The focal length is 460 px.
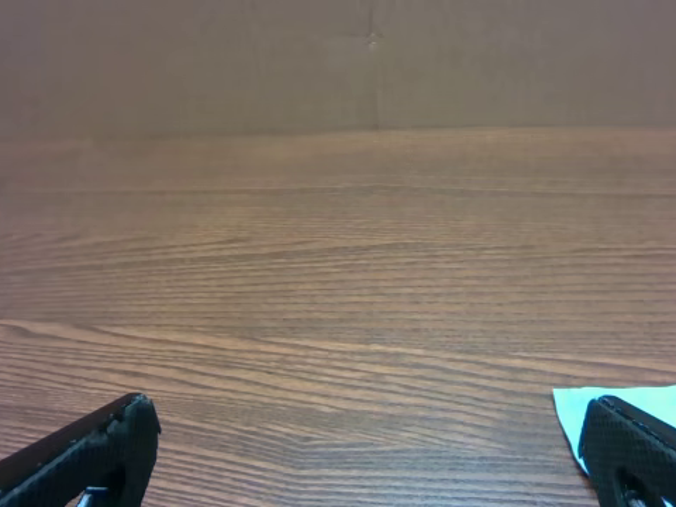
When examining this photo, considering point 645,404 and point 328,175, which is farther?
point 328,175

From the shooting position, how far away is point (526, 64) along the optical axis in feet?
1.702

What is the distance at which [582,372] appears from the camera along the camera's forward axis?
27.3cm

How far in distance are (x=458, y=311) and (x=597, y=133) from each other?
0.348 meters

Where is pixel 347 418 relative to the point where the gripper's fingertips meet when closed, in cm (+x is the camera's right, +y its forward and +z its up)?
(0.0, 17.9, -6.5)

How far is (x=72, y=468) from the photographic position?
7.2 cm

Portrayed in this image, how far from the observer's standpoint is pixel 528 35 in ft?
1.646

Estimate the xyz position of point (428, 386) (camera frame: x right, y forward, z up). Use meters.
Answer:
(0.057, 0.283, -0.083)

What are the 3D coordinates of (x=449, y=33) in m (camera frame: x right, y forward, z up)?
(0.130, 0.520, 0.256)

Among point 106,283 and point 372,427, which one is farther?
point 106,283

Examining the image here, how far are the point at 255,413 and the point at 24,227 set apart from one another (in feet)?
1.294

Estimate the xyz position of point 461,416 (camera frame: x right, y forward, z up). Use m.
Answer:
(0.073, 0.264, -0.095)

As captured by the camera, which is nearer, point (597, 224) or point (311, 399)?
point (311, 399)

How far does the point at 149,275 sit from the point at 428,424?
0.922 feet

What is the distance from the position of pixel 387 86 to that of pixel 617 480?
1.817 ft

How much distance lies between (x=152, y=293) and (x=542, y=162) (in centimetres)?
41.3

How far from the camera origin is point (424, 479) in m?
0.238

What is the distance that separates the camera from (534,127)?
558 mm

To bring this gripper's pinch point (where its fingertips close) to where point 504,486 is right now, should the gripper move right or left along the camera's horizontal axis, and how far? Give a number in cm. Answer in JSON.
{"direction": "right", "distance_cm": 8.0}

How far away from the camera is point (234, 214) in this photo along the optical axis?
483 millimetres

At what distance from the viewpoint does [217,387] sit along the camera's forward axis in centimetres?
30.7

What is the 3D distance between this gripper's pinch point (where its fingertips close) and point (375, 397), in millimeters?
197

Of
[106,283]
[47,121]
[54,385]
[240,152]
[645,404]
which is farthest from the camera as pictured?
[47,121]

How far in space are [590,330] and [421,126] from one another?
37.3 cm

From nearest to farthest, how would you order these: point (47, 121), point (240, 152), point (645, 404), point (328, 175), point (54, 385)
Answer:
point (645, 404) → point (54, 385) → point (328, 175) → point (240, 152) → point (47, 121)

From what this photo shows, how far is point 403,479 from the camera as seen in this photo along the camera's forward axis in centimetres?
24.0

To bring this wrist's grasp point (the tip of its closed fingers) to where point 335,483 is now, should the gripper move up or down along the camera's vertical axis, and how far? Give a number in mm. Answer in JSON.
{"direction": "down", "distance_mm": 88}
